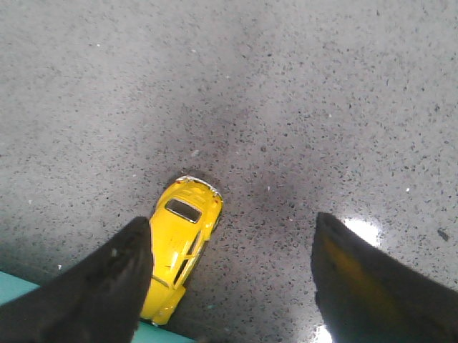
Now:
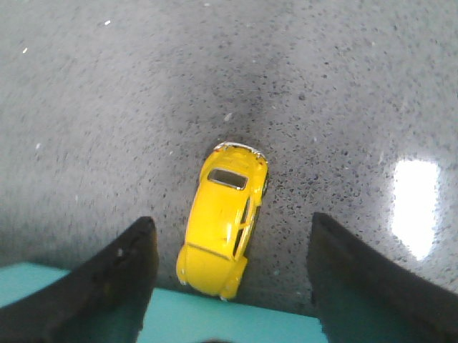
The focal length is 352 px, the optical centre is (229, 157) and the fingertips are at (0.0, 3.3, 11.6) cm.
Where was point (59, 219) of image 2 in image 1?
[6, 220]
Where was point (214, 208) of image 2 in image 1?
[165, 236]
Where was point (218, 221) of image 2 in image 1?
[166, 248]
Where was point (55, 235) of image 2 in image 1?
out of view
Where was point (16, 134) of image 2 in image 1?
out of view
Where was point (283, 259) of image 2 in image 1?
[219, 294]
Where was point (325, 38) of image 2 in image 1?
[291, 103]
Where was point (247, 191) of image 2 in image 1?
[199, 225]
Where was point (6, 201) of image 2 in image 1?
out of view
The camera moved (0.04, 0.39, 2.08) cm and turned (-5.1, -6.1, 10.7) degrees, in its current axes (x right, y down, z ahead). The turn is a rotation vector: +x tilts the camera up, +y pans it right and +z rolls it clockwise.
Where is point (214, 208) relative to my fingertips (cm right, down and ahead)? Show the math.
Same point in image 1: (165, 236)
Lens distortion: small
Without the rotation = (165, 236) rotated by (5.1, 6.1, -10.7) degrees = (216, 210)
Shift in x = 216 - 214 = 2 px, too small to triangulate
Depth by eye ≈ 22.3 cm
Right of the camera = (x - centre x) × depth / focal length = (214 - 229) × 22.3 / 352 = -1.0 cm
Down from the camera = (y - centre y) × depth / focal length = (208 - 157) × 22.3 / 352 = 3.2 cm
Offset = (right, down, depth) - fingertips = (-1.0, 3.2, 22.3) - (0.0, 3.3, 11.6) = (-1.0, -0.1, 10.7) cm
Between the fingers? no
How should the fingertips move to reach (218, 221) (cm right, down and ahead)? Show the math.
Same point in image 1: (166, 248)
Lens distortion: small
Without the rotation = (166, 248) rotated by (5.1, 6.1, -10.7) degrees = (219, 221)
Shift in x = 219 - 218 = 1 px, too small to triangulate
Depth by eye ≈ 22.1 cm
Right of the camera = (x - centre x) × depth / focal length = (218 - 229) × 22.1 / 352 = -0.7 cm
Down from the camera = (y - centre y) × depth / focal length = (221 - 157) × 22.1 / 352 = 4.0 cm
Offset = (right, down, depth) - fingertips = (-0.7, 4.0, 22.1) - (0.0, 3.3, 11.6) = (-0.7, 0.7, 10.5) cm
Between the fingers? no
